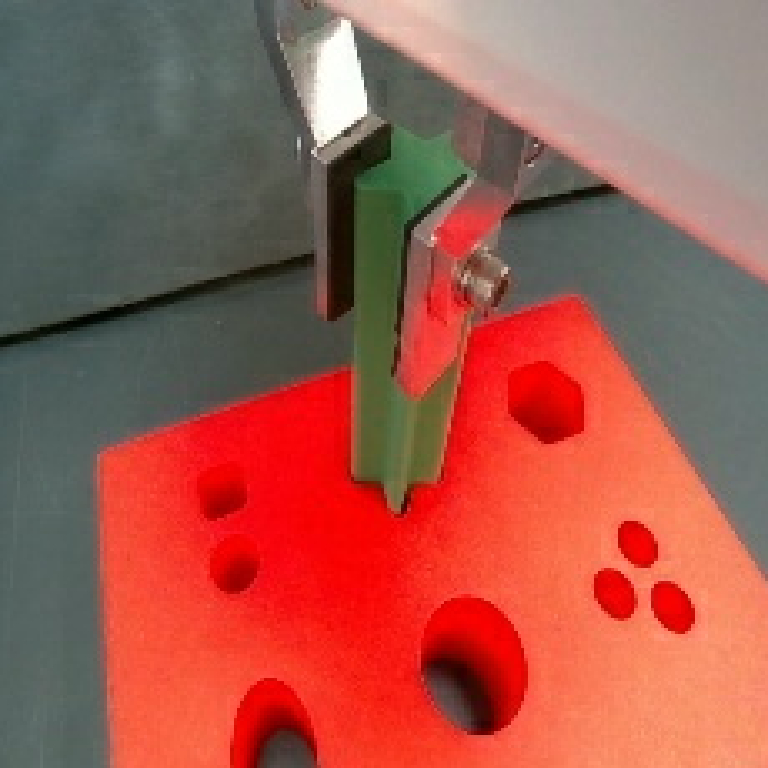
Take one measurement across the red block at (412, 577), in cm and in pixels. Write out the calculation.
Actual size ≈ 24.1 cm
Opposite edges: (105, 577), (759, 577)
Apparent size = 759 - 105 = 654 px
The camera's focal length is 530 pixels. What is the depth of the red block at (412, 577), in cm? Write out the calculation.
Distance from the camera = focal length × actual size / apparent size = 530 × 24.1 / 654 = 19.5 cm
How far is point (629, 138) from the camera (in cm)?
6.8
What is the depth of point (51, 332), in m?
0.317
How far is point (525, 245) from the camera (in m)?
0.355
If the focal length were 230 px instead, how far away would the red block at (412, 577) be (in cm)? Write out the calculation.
Distance from the camera = focal length × actual size / apparent size = 230 × 24.1 / 654 = 8.5 cm
